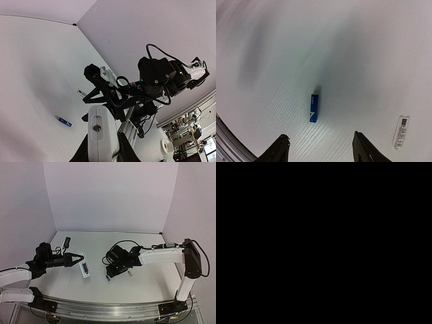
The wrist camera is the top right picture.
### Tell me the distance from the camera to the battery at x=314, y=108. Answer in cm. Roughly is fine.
17 centimetres.

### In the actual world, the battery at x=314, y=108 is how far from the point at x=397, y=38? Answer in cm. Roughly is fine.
18 centimetres.

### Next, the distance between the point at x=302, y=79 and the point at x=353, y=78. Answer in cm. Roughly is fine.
8 centimetres.

